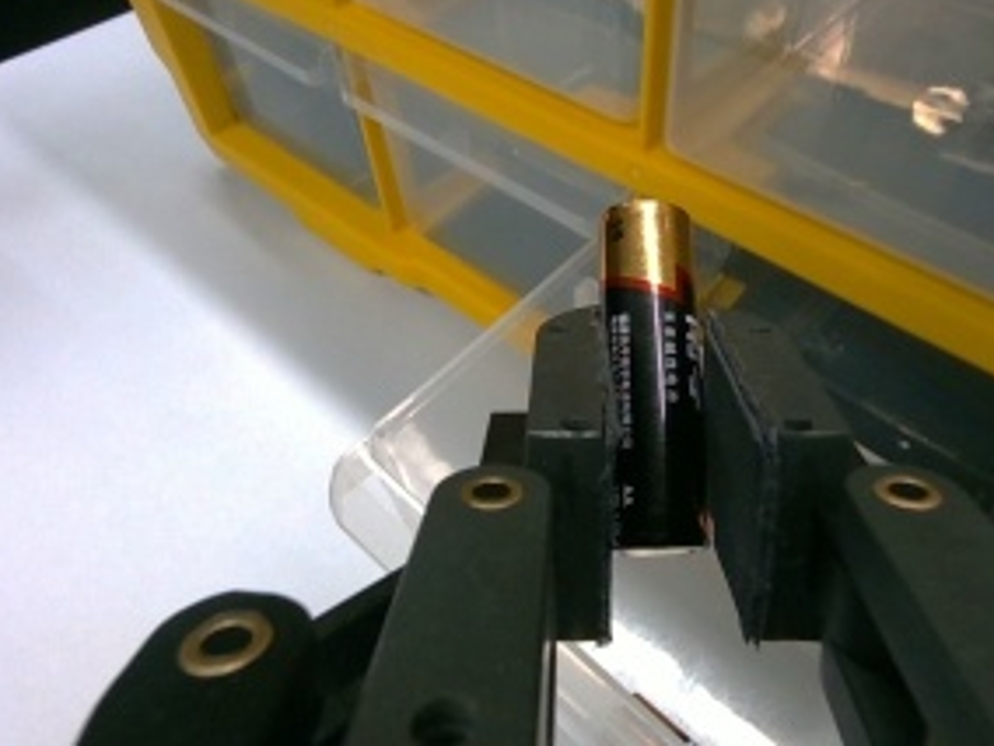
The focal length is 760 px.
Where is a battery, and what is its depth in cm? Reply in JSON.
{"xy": [652, 387], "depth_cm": 8.8}
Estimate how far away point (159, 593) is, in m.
0.24
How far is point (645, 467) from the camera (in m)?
0.09
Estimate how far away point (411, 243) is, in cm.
30.3
